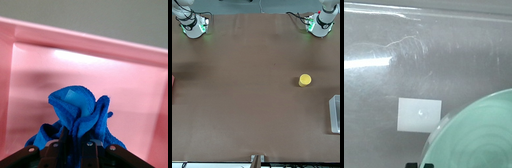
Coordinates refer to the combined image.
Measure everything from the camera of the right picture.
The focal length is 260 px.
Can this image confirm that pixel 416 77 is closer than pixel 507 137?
No

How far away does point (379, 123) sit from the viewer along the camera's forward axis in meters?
0.27

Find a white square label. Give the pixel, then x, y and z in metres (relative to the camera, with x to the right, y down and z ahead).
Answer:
(420,115), at (-0.008, 0.033, 0.269)

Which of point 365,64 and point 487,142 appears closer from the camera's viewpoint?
point 487,142

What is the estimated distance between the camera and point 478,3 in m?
0.23

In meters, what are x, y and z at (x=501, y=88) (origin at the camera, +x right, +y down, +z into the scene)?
(0.078, 0.005, 0.266)

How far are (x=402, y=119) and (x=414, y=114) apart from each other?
13 millimetres

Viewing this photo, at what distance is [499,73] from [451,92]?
5.3 centimetres

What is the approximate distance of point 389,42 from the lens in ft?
0.86

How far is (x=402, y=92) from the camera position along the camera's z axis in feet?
0.88

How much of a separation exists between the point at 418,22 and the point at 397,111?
95 mm

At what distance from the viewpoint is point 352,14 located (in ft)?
0.85

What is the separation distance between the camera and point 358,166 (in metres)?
0.27

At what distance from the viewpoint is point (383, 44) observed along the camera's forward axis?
26.3cm

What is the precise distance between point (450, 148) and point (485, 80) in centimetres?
10.4

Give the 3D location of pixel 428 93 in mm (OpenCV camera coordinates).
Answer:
(1, 10, 267)

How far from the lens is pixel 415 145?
10.71 inches
